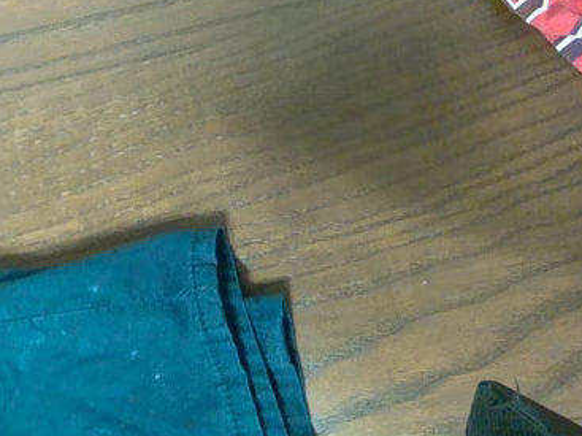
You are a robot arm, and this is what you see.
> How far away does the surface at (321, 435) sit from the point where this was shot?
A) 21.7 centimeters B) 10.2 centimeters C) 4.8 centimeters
A
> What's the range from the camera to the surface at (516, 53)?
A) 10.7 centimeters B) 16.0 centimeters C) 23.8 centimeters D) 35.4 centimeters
C
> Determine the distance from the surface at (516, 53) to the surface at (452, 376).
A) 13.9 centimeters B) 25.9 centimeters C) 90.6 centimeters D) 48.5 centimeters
A
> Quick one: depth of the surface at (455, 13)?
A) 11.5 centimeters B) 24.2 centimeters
B
